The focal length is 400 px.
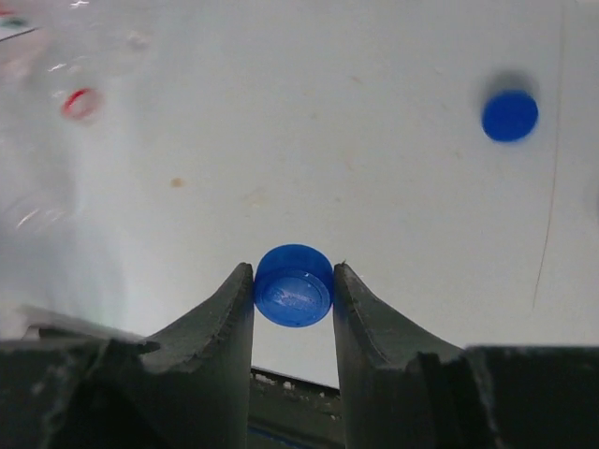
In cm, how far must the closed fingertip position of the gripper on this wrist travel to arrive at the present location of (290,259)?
1.0

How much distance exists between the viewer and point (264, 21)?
291 millimetres

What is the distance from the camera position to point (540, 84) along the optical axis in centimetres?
23.2

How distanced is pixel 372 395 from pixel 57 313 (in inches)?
19.65

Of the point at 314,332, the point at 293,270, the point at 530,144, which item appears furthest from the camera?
the point at 314,332

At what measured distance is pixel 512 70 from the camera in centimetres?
23.7

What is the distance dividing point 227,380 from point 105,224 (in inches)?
14.05

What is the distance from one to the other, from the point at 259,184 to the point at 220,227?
0.181ft

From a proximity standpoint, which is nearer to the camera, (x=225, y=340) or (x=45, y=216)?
(x=225, y=340)

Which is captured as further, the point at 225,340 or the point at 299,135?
the point at 299,135

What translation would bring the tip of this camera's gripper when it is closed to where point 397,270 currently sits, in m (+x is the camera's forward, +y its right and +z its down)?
(0.141, 0.072, 0.015)

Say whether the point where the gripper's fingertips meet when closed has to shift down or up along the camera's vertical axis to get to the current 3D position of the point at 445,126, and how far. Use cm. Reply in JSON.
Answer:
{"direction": "up", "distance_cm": 8.1}

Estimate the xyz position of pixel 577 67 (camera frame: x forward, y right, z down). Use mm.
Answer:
(224, 155, -88)

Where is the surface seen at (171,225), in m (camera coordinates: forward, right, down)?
(0.367, -0.117, 0.001)

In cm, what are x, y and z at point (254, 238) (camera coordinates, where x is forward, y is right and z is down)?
(33.4, -3.8, 1.1)

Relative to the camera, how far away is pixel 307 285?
0.136 meters

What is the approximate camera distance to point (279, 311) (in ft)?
0.462

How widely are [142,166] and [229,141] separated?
0.097 meters

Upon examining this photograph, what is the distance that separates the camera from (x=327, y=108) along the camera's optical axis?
286mm

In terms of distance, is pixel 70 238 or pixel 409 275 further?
pixel 70 238

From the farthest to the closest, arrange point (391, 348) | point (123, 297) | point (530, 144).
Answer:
point (123, 297) → point (530, 144) → point (391, 348)

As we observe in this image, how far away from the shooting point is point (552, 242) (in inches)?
9.72

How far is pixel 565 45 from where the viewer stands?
0.224 m

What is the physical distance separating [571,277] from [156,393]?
270 mm

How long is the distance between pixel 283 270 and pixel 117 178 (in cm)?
30.1

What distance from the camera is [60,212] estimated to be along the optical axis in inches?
16.66

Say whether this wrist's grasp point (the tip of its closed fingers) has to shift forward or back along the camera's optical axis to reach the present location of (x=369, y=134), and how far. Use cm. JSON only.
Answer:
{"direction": "forward", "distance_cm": 12.9}
